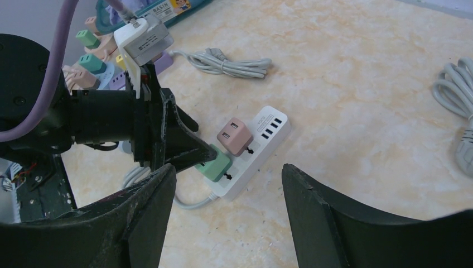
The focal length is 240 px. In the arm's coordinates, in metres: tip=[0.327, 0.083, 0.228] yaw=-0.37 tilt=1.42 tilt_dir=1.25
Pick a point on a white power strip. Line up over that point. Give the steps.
White power strip: at (270, 125)
Where the gripper would land: (283, 228)
Offset right in the picture ≈ 0.000 m
Offset up in the picture ≈ 0.144 m
Picture right, in the arm's axes = (cos(yaw), sin(yaw)) = (cos(-0.37), sin(-0.37)) = (0.932, -0.362)
Picture up, in the arm's axes = (-sin(yaw), cos(yaw)) = (0.362, 0.932)
Move = offset right × picture right + offset up × picture up = 0.000 × (0.932, -0.362) + 0.144 × (0.362, 0.932) = (0.052, 0.134) m
Goal = tip + move = (0.327, 0.083) + (0.052, 0.134) = (0.379, 0.217) m
Distance to move = √(0.052² + 0.134²) = 0.144 m
Lined up already (within 0.02 m)? 0.144 ≥ 0.02, so no
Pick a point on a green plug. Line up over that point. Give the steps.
Green plug: at (214, 167)
Where the gripper would land: (283, 228)
Offset right in the picture ≈ -0.077 m
Offset up in the picture ≈ 0.074 m
Picture right, in the arm's axes = (cos(yaw), sin(yaw)) = (cos(-0.37), sin(-0.37)) = (0.932, -0.362)
Picture up, in the arm's axes = (-sin(yaw), cos(yaw)) = (0.362, 0.932)
Move = offset right × picture right + offset up × picture up = -0.077 × (0.932, -0.362) + 0.074 × (0.362, 0.932) = (-0.045, 0.097) m
Goal = tip + move = (0.327, 0.083) + (-0.045, 0.097) = (0.282, 0.180) m
Distance to move = √((-0.045)² + 0.097²) = 0.107 m
Lined up already (within 0.02 m)? 0.107 ≥ 0.02, so no
